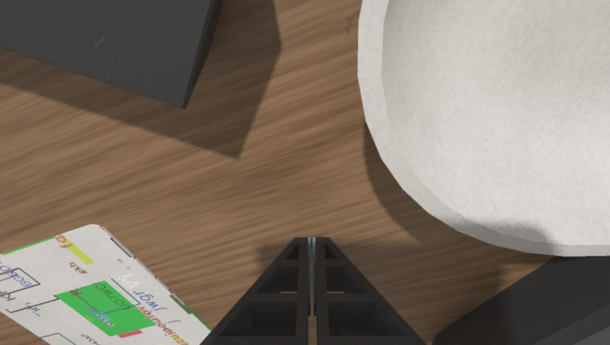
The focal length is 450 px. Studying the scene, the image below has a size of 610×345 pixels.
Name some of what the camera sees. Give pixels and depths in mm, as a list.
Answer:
- card (92,294): 130 mm

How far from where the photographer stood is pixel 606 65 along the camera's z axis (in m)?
0.077

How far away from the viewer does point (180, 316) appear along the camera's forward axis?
0.136m

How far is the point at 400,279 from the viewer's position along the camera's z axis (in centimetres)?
12.3

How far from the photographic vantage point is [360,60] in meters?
0.057

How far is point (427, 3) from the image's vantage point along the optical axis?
65 millimetres

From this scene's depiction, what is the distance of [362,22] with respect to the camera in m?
0.054

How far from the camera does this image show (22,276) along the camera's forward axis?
0.410 ft
